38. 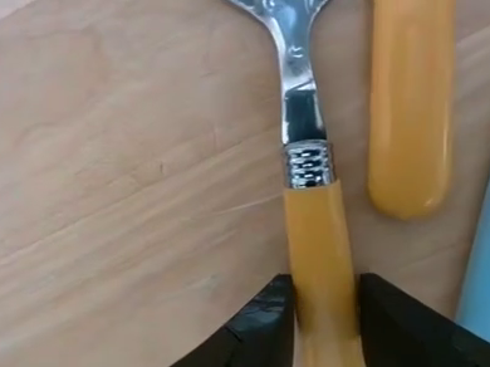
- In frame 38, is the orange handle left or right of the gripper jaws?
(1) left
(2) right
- 2
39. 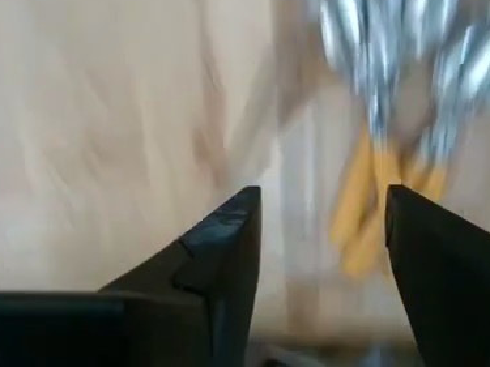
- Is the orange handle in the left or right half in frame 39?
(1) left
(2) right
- 2
